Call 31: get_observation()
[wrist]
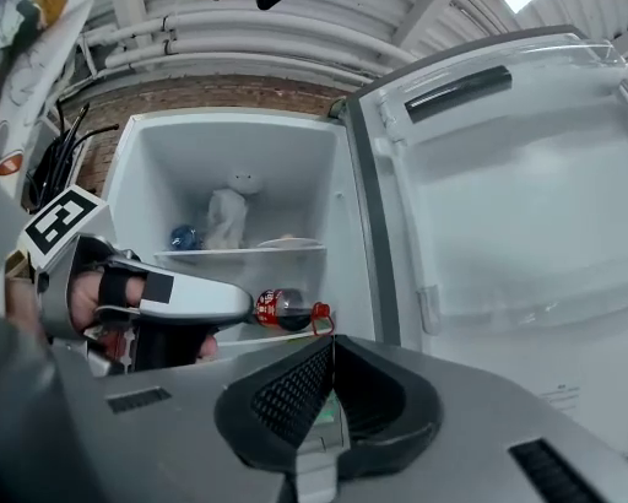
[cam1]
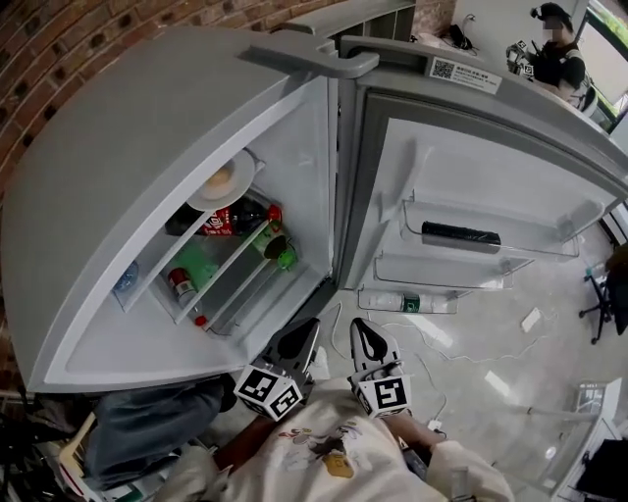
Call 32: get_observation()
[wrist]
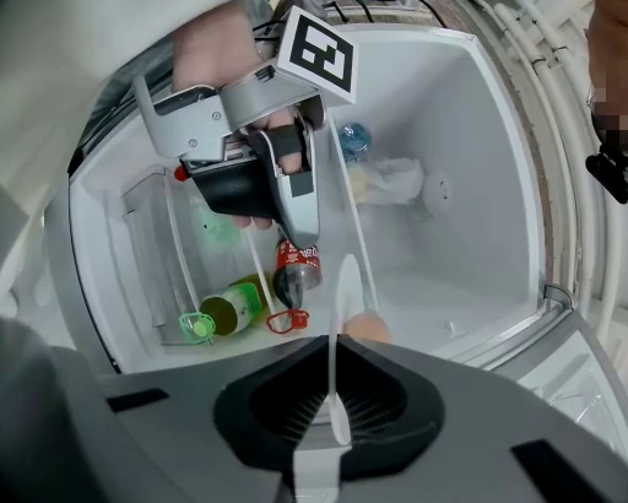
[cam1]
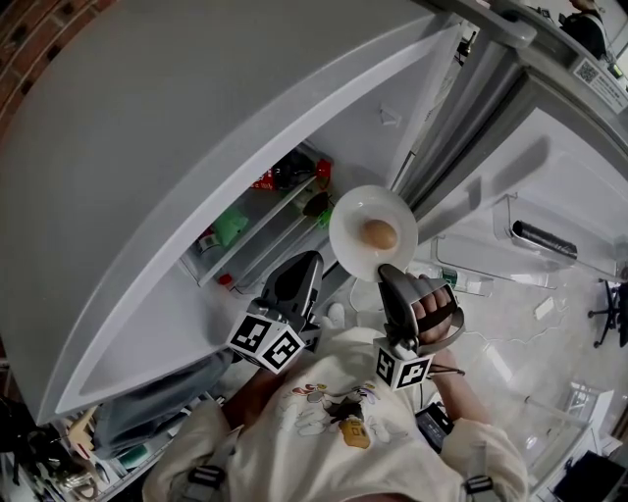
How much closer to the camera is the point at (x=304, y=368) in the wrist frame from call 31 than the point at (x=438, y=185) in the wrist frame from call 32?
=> 255 mm.
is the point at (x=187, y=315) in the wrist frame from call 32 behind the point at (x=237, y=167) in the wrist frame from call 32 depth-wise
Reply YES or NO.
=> YES.
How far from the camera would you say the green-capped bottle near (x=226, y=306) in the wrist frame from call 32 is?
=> About 347 mm.
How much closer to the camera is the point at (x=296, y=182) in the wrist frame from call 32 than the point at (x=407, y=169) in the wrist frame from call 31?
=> 67 mm.
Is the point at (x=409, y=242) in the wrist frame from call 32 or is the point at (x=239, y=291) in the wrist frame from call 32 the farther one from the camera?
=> The point at (x=409, y=242) in the wrist frame from call 32.
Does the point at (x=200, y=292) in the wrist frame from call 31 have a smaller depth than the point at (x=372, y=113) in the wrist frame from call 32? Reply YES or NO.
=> YES.
